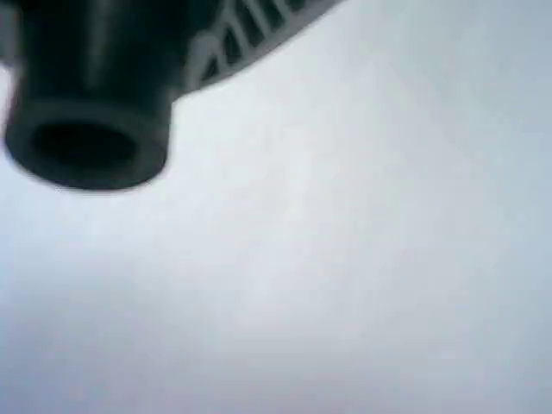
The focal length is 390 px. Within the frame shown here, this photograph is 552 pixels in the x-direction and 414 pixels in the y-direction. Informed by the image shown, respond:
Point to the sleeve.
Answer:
[86, 111]

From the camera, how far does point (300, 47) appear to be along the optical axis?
149mm
